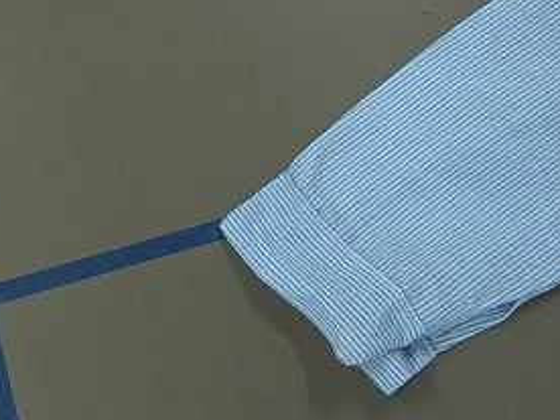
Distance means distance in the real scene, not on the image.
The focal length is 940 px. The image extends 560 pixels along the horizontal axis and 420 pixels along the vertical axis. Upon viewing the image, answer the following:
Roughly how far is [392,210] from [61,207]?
0.539 ft

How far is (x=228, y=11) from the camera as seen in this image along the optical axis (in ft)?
1.593

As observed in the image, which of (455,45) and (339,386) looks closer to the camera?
(339,386)

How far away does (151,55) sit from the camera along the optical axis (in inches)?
18.81

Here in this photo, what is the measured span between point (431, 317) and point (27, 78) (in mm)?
232

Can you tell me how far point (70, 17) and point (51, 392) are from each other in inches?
7.38

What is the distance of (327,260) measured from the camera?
46.3 cm

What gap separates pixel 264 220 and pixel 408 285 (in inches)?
3.00

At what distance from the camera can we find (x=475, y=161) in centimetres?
48.4

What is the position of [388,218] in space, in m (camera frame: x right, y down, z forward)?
(0.054, 0.004, 0.476)

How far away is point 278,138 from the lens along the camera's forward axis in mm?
478

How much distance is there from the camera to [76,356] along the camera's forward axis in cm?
45.1

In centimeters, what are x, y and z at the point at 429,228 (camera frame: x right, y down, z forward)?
(7.4, 0.9, 47.7)

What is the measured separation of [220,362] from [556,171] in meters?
0.196

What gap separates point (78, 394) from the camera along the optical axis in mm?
449

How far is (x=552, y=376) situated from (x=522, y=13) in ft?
0.611

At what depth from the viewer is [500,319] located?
1.551 ft

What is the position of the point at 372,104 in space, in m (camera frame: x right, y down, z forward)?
(0.047, -0.054, 0.485)

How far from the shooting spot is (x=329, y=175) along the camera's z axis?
47.6cm
